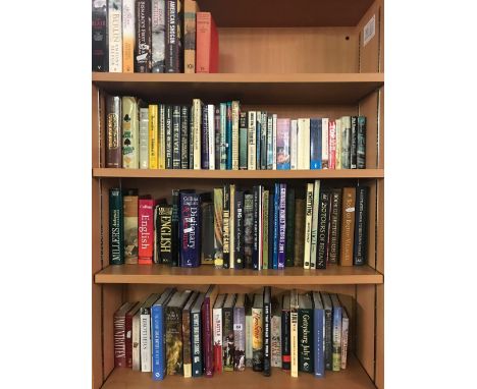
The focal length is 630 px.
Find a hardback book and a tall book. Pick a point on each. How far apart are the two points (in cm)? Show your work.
Hardback book: pixel (159, 334), depth ≈ 196.8 cm
Tall book: pixel (361, 226), depth ≈ 197.9 cm
Gap in the image plane ≈ 71.1 cm
Depth gap = 197.9 − 196.8 = 1.1 cm
Total distance = √(gap in the image plane² + depth gap²) = √(71.1² + 1.1²) = 71.1 cm
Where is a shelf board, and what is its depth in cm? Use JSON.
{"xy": [245, 87], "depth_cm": 191.1}
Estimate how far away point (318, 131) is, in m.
1.99
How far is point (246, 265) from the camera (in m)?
1.97
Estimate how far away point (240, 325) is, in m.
2.01
